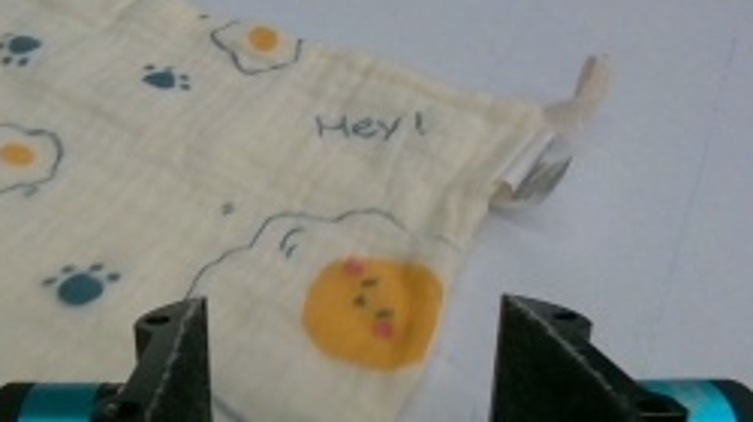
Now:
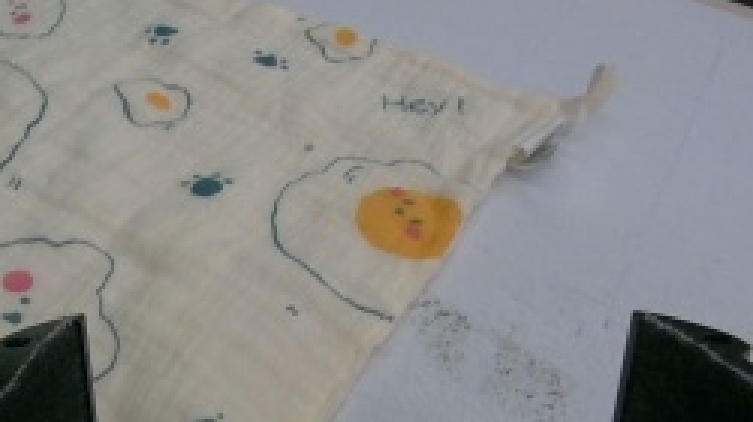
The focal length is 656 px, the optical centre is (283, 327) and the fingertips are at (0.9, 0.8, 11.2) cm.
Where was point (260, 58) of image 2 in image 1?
[152, 76]
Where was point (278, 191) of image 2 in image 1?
[189, 283]
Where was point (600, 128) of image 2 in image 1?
[600, 142]
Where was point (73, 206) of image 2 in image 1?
out of view
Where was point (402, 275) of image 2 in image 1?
[368, 398]
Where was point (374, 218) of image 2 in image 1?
[327, 312]
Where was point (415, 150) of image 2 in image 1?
[368, 194]
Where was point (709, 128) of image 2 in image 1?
[732, 138]
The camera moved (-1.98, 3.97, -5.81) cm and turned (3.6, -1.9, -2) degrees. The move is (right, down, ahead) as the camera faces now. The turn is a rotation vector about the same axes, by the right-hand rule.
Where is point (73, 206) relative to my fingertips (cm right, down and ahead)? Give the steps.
Match in image 1: out of view, so can't triangulate
Depth by eye ≈ 20.7 cm
Right of the camera = (x - centre x) * depth / focal length = (73 - 283) * 20.7 / 656 = -6.6 cm
Down from the camera = (y - centre y) * depth / focal length = (206 - 327) * 20.7 / 656 = -3.8 cm
From the fingertips = (right, down, depth) - fingertips = (-6.6, -3.8, 20.7) - (0.9, 0.8, 11.2) = (-7.5, -4.6, 9.5) cm
Between the fingers? no
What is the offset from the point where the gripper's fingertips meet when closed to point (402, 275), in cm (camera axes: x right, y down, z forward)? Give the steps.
Match in image 1: (368, 398)
Lens distortion: small
With the camera's turn undone = (368, 398) rotated by (-3.6, 1.9, 2) degrees = (388, 444)
Shift in y = 444 - 275 = 169 px
Pixels from centre = 444 - 327 = 117 px
Depth = (focal length * move down - pixels from centre * move ahead) / shift = (656 * 3.97 - 117 * (-5.81)) / 169 = (2604.32 - (-679.77)) / 169 = 3284.09 / 169 = 19.4 cm
Right of the camera = (x - centre x) * depth / focal length = (402 - 283) * 19.4 / 656 = 3.5 cm
Down from the camera = (y - centre y) * depth / focal length = (275 - 327) * 19.4 / 656 = -1.5 cm
From the fingertips = (right, down, depth) - fingertips = (3.5, -1.5, 19.4) - (0.9, 0.8, 11.2) = (2.6, -2.3, 8.2) cm
Between the fingers? no
